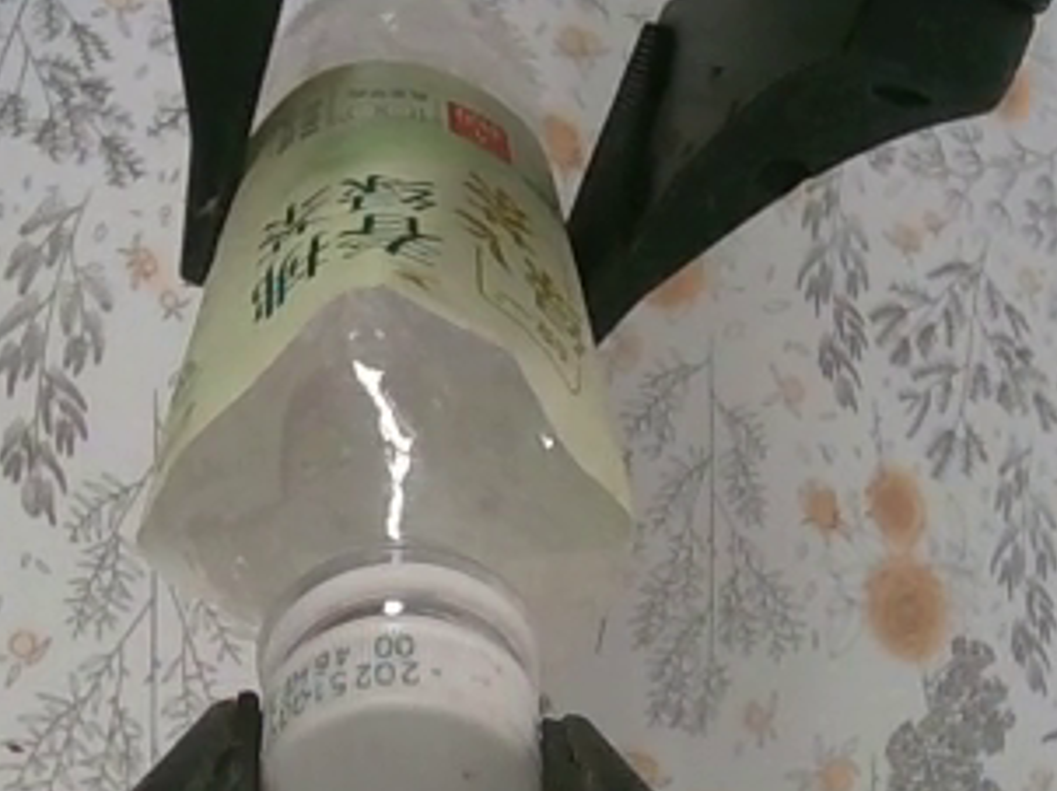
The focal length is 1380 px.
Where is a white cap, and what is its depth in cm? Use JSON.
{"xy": [393, 666], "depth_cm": 14.0}
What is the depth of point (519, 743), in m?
0.141
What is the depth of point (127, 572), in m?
0.432
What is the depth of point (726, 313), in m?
0.542
